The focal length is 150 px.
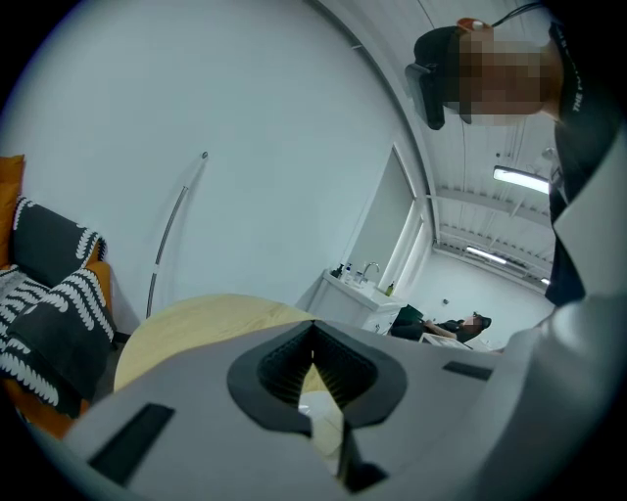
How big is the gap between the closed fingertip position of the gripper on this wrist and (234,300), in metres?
0.43

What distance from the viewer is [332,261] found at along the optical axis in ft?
3.94

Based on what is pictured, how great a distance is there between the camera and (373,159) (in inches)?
45.54

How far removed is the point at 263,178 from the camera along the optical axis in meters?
0.69

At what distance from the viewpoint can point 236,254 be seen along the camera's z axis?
719 millimetres

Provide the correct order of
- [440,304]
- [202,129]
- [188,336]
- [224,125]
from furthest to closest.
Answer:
[440,304]
[224,125]
[202,129]
[188,336]

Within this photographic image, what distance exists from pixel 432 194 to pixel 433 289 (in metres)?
3.35

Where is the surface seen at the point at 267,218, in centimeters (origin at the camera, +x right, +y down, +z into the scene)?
(-24.6, -16.8, 76.9)

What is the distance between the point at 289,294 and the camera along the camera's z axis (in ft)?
3.34

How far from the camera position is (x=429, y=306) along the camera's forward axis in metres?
3.86

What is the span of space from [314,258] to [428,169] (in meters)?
2.20

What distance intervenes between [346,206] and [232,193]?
0.80 meters

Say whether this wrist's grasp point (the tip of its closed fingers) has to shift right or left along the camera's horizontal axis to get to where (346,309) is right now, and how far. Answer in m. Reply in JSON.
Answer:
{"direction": "right", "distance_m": 0.215}

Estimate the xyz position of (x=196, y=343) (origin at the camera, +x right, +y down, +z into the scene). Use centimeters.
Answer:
(-22.6, 18.3, 21.2)

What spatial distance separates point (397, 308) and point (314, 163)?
4.374ft

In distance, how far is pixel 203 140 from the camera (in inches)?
18.20

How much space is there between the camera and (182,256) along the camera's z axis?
1.818 ft

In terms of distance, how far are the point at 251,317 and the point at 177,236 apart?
514mm

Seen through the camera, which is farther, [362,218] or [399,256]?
[399,256]

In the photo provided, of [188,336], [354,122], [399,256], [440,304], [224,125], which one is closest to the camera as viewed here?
[188,336]

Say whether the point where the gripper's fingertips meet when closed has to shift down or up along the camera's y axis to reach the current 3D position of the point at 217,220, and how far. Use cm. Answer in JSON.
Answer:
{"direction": "up", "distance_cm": 19.0}

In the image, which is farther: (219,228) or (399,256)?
(399,256)

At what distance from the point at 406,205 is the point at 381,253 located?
3.292 ft

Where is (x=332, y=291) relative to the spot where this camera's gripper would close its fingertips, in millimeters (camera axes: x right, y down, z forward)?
(133, 254, 956)

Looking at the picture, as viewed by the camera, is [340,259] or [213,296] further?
[340,259]

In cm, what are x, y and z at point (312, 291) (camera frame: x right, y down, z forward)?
(-1.3, 33.1, 115.3)

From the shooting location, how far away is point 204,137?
0.46 metres
